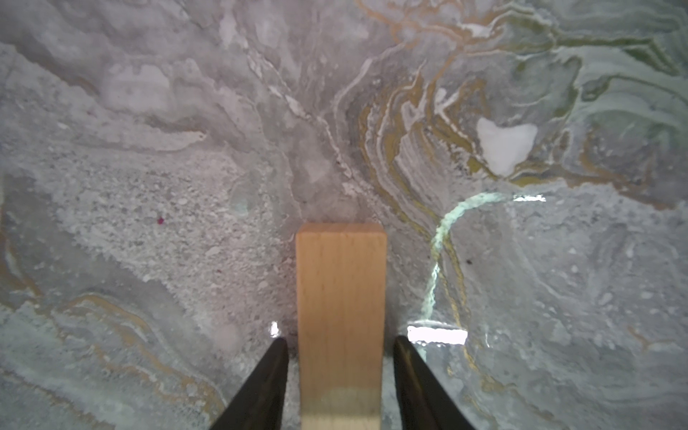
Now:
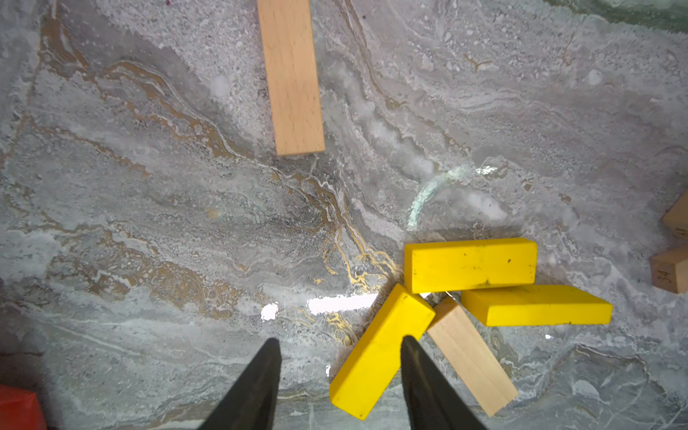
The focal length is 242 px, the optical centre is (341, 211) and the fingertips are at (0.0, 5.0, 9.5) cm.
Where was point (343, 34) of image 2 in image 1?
[430, 284]
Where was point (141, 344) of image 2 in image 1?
out of view
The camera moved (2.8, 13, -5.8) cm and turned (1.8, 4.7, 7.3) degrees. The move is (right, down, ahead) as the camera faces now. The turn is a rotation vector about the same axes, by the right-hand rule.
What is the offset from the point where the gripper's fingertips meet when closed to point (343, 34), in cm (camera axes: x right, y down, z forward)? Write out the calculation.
Same point in image 1: (430, 284)
Lens distortion: small
Corrected for the turn = (430, 284) rotated by (-1.8, -4.7, -7.3) degrees = (418, 280)
Shift in y = 280 − 34 = 246 px
Pixels from centre = 280 − 211 = 69 px
Depth = (focal length × move down − pixels from centre × move ahead) ÷ shift = (242 × 13 − 69 × (-5.8)) ÷ 246 = (3146 − (-400.2)) ÷ 246 = 3546.2 ÷ 246 = 14.4 cm
Right of the camera ≈ 0.2 cm
Down from the camera ≈ -9.9 cm
From the fingertips = (right, down, depth) − fingertips = (0.2, -9.9, 14.4) − (0.0, 5.0, 9.5) = (0.2, -14.9, 4.9) cm
Would closing now pinch that exact spot? no
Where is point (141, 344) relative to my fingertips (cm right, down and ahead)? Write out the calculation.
Same point in image 1: out of view, so can't triangulate
Depth by eye ≈ 16.6 cm
Right of the camera ≈ -13.8 cm
Down from the camera ≈ 8.6 cm
From the fingertips = (right, down, depth) − fingertips = (-13.8, 8.6, 16.6) − (0.0, 5.0, 9.5) = (-13.8, 3.6, 7.1) cm
Would closing now pinch that exact spot? no
